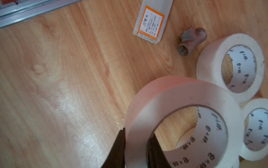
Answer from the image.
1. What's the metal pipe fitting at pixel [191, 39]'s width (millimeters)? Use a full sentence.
To grasp the metal pipe fitting at pixel [191, 39], the gripper must open about 33 mm.
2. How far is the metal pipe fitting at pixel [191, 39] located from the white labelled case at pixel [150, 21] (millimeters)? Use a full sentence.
The actual distance between the metal pipe fitting at pixel [191, 39] and the white labelled case at pixel [150, 21] is close to 76 mm.
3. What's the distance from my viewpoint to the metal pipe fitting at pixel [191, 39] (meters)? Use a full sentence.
The camera is separated from the metal pipe fitting at pixel [191, 39] by 0.163 m.
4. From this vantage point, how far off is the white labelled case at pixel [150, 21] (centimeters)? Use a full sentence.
The distance from the camera to the white labelled case at pixel [150, 21] is 15.3 cm.
